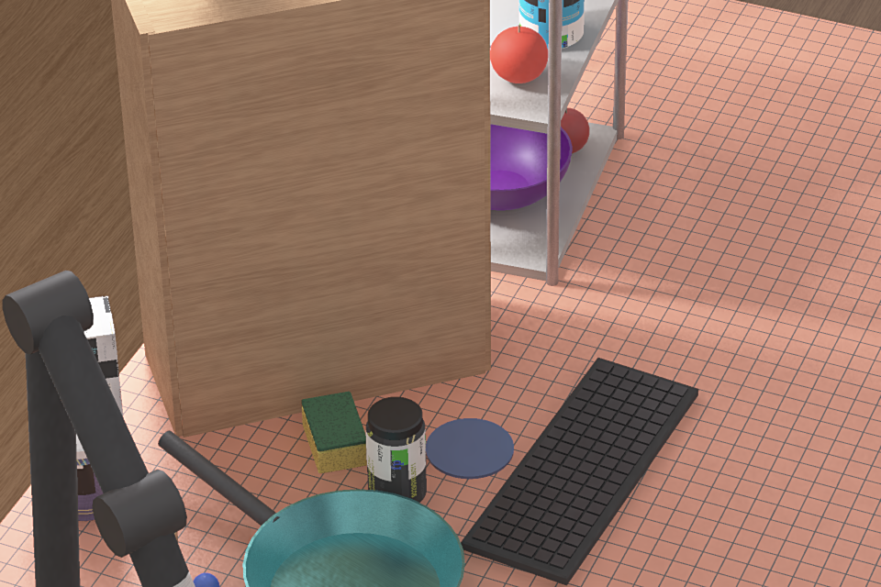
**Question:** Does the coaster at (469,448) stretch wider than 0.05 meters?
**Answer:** yes

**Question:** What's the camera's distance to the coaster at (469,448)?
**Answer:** Close to 3.5 meters.

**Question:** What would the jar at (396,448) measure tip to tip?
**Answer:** Roughly 0.1 meters at its longest.

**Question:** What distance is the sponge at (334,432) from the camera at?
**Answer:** It's about 3.4 meters away.

